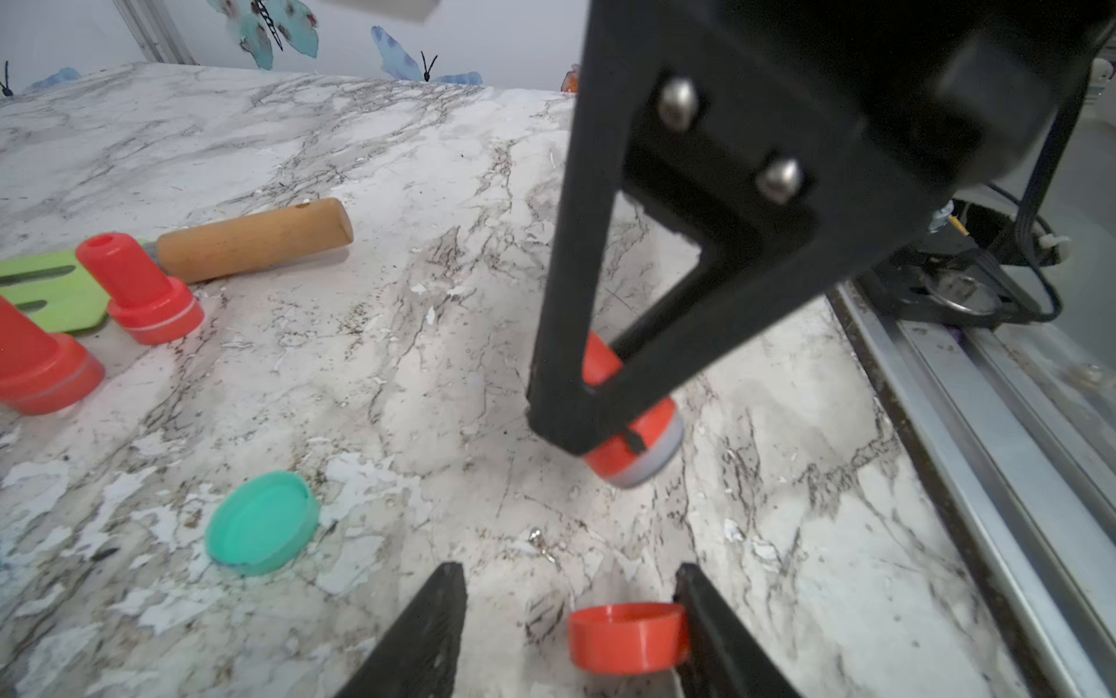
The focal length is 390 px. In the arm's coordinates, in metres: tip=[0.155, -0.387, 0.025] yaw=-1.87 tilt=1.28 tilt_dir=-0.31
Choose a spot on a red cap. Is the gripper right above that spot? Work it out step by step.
Red cap: pixel (628, 637)
Where the gripper would land: (562, 602)
Error right in the image ≈ 0.011 m
Error up in the image ≈ -0.015 m
Image right, in the arm's axes = (cos(yaw), sin(yaw)) = (cos(-1.87), sin(-1.87)) = (-0.295, -0.956)
Image up, in the arm's axes = (-sin(yaw), cos(yaw)) = (0.956, -0.295)
Move = error right * image right + error up * image up = 0.011 * (-0.295, -0.956) + (-0.015) * (0.956, -0.295) = (-0.018, -0.006) m
Goal = tip + move = (0.155, -0.387) + (-0.018, -0.006) = (0.137, -0.393) m
Length of the move = sqrt((-0.018)^2 + (-0.006)^2) = 0.019 m
Lined up (within 0.02 m)? 0.019 < 0.02, so yes
